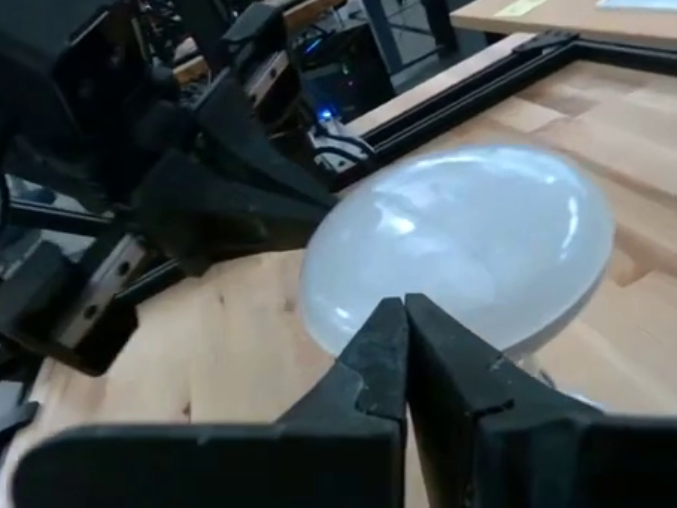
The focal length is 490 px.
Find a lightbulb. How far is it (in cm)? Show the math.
Location: (421, 225)
Edge pixels: (308, 249), (610, 251)
Span in the image = sqrt((610 - 308)**2 + (251 - 249)**2) = 302 px
True span ~ 9.0 cm
Distance from the camera = focal length * true span / span in the image = 490 * 9.0 / 302 = 14.6 cm
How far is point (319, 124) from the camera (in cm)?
64.4
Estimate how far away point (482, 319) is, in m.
0.119
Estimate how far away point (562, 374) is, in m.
0.275
